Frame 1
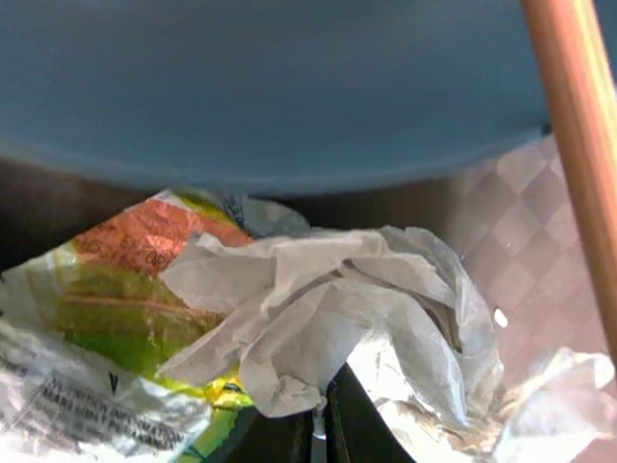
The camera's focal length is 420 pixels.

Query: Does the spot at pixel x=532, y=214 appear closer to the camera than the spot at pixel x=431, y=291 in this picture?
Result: no
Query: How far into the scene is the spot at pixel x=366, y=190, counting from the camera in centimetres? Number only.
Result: 10.8
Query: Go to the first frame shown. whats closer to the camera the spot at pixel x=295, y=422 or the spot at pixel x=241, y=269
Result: spot at pixel x=295, y=422
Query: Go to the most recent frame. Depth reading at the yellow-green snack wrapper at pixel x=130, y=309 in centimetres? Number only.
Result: 9.5
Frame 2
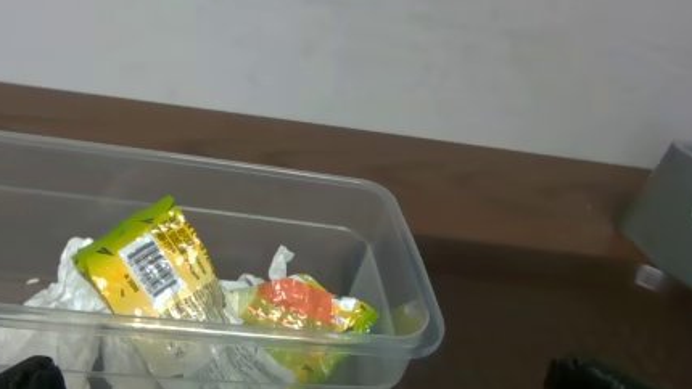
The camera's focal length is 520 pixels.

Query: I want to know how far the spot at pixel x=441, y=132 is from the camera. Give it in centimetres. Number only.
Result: 65.7
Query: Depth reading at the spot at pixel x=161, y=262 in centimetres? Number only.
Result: 24.7
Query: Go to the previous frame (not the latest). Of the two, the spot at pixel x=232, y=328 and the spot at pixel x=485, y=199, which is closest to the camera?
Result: spot at pixel x=232, y=328
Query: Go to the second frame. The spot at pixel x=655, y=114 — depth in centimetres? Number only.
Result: 68.9
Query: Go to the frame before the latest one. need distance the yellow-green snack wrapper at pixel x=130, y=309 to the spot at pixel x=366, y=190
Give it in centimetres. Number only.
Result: 6.4
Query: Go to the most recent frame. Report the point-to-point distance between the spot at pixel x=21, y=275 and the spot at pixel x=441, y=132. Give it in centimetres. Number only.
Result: 48.9
